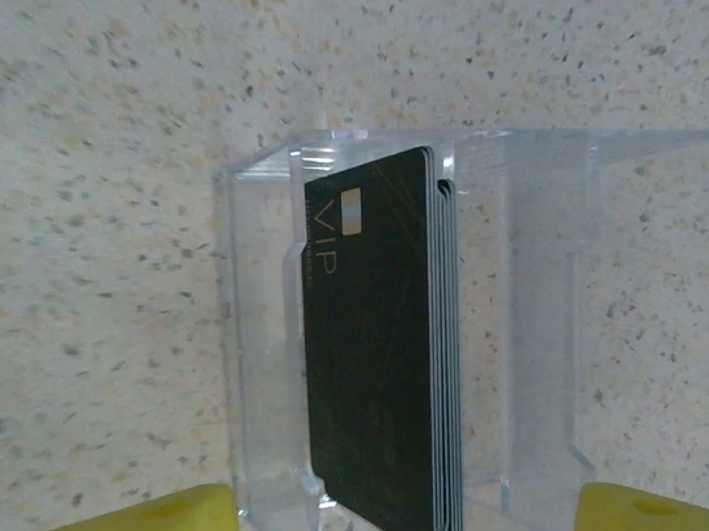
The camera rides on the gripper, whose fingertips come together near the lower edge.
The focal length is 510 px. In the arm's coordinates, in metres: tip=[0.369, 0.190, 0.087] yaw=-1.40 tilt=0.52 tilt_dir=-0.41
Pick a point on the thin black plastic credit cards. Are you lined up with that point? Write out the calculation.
Thin black plastic credit cards: at (377, 353)
Spot straight below the gripper: (362, 454)
Offset right in the picture ≈ 0.002 m
Offset up in the picture ≈ 0.025 m
Picture right, in the arm's axes = (cos(yaw), sin(yaw)) = (cos(-1.40), sin(-1.40)) = (0.170, -0.985)
Picture up, in the arm's axes = (-sin(yaw), cos(yaw)) = (0.985, 0.170)
Move = offset right × picture right + offset up × picture up = 0.002 × (0.170, -0.985) + 0.025 × (0.985, 0.170) = (0.025, 0.002) m
Target = tip + move = (0.369, 0.190) + (0.025, 0.002) = (0.394, 0.192) m
Length of the move = √(0.025² + 0.002²) = 0.025 m
Lined up (within 0.02 m)? 0.025 ≥ 0.02, so no
